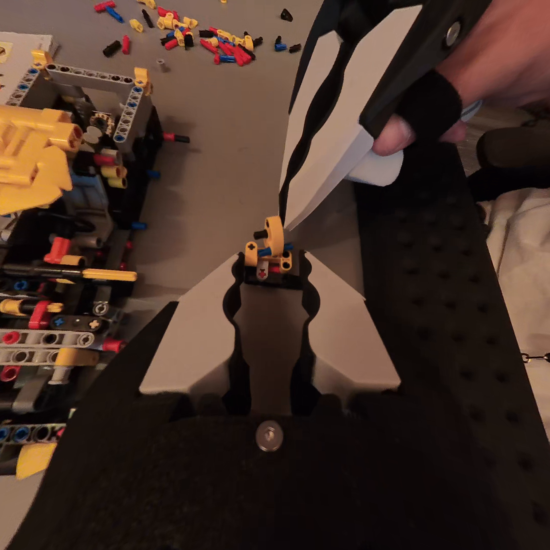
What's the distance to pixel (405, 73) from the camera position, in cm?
8.7 cm
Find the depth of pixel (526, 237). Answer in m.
0.205 m
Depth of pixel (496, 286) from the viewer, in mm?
164 mm
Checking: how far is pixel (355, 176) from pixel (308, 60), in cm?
7.4 cm
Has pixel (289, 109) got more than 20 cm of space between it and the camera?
nope
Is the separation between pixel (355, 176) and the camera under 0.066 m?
nope
